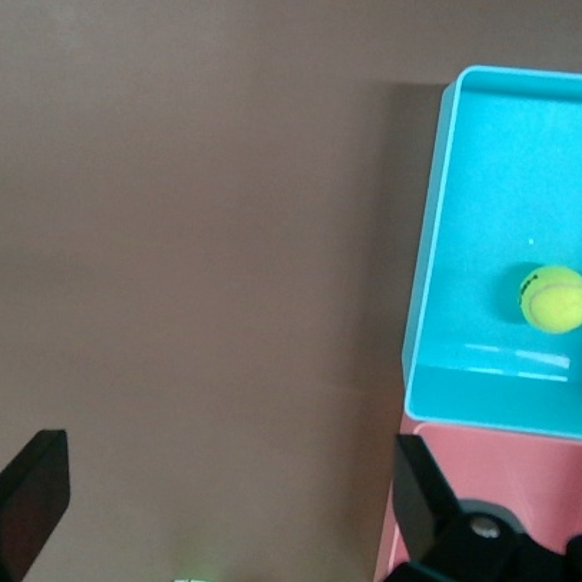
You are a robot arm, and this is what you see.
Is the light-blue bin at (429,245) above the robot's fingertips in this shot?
yes
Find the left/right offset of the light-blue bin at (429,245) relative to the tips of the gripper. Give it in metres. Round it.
0.16 m to the right
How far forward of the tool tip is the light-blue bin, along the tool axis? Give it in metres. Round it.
0.35 m
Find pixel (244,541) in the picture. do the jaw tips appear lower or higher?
higher
